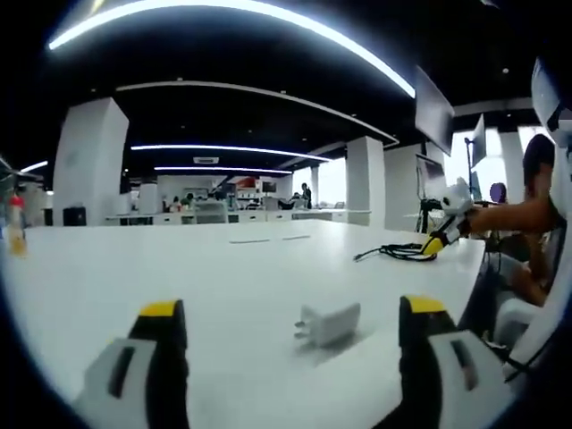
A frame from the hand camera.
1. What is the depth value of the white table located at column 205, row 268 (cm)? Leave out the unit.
33.6
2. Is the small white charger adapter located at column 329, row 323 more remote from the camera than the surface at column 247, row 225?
no
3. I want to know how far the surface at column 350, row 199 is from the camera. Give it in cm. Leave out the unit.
481.6
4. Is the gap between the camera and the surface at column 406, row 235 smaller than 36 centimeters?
no
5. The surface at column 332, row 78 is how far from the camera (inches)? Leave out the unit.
92.4
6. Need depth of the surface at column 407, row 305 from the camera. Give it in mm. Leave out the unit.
78
